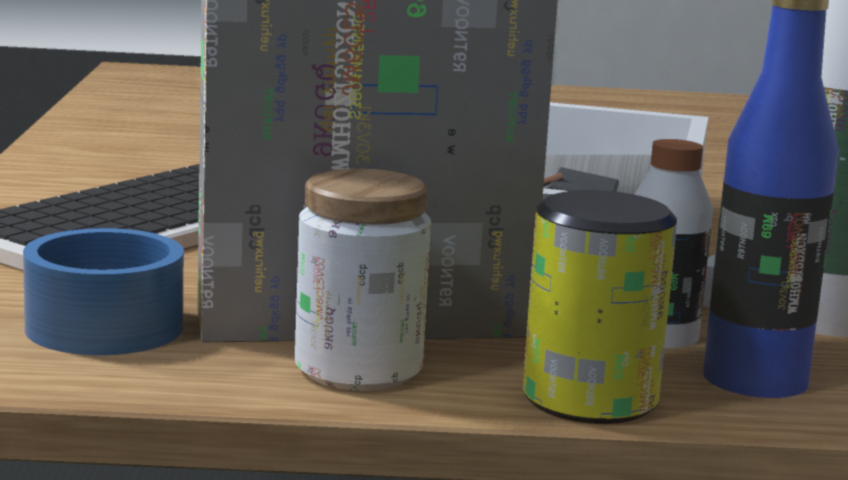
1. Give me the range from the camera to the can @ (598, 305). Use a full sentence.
The distance between the camera and the can @ (598, 305) comes out to 0.806 m.
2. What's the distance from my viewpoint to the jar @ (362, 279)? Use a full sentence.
The jar @ (362, 279) is at a depth of 0.831 m.
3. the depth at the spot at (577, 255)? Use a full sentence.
Seen from the camera, the spot at (577, 255) lies at a depth of 0.802 m.
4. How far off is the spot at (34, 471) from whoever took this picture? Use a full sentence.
The range from the camera to the spot at (34, 471) is 2.200 m.
